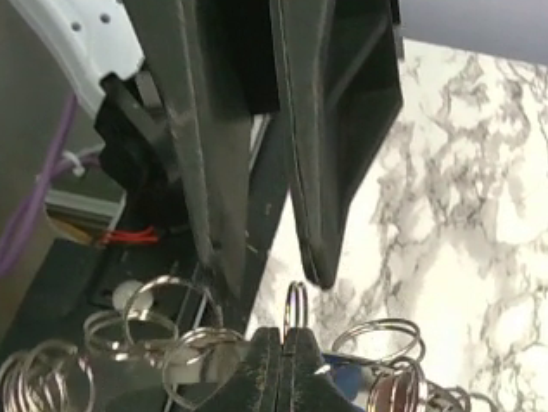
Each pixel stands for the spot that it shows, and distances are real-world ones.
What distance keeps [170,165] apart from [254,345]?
0.316m

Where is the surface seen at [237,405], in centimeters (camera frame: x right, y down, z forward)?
(-0.5, 2.9, 9.7)

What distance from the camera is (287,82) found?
0.456 feet

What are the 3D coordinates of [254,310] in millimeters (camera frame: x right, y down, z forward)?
(-14, 78, 503)

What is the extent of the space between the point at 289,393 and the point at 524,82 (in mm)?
607

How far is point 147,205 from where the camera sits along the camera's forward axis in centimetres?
50.6

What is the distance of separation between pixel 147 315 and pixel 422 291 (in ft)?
0.672

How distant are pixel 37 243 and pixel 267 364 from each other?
0.456 meters

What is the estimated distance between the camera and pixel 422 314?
49.9 cm

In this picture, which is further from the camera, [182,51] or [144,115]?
[144,115]

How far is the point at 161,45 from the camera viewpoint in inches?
5.73

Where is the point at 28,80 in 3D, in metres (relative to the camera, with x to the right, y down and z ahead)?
(-0.221, -0.112, 0.635)

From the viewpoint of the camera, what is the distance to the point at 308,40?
13.8 cm

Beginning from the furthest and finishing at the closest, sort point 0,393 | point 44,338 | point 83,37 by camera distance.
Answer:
point 44,338 > point 0,393 > point 83,37

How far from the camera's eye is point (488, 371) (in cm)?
47.2

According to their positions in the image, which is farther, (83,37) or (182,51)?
(83,37)

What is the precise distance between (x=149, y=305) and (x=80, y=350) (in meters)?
0.058

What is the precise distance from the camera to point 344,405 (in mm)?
96

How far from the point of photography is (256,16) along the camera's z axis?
0.602ft

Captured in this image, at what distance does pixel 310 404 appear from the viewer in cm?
9.7

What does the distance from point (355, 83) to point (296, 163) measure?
47 millimetres

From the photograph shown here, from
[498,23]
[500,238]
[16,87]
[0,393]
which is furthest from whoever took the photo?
[498,23]

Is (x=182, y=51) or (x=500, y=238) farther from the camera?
(x=500, y=238)
